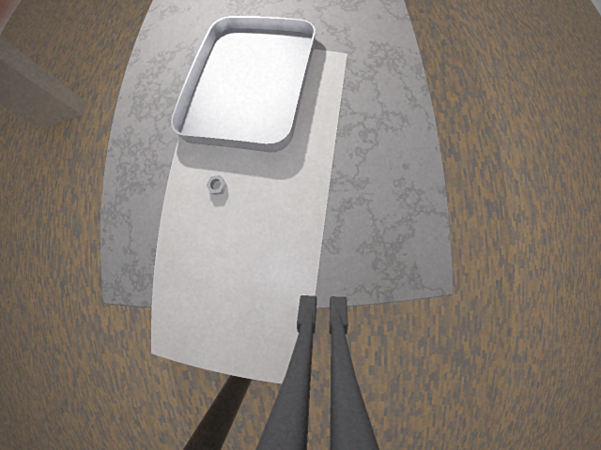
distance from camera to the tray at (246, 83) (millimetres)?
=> About 419 millimeters.
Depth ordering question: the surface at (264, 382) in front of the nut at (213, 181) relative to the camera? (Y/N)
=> N.
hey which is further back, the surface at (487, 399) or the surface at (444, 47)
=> The surface at (444, 47).
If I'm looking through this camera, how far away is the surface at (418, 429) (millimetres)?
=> About 1132 millimeters.
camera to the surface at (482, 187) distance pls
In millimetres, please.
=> About 1243 millimeters.
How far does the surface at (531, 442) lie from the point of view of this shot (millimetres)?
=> About 1054 millimeters.
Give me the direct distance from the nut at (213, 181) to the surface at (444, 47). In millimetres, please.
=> About 1734 millimeters.
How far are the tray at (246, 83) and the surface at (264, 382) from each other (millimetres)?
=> About 1263 millimeters.
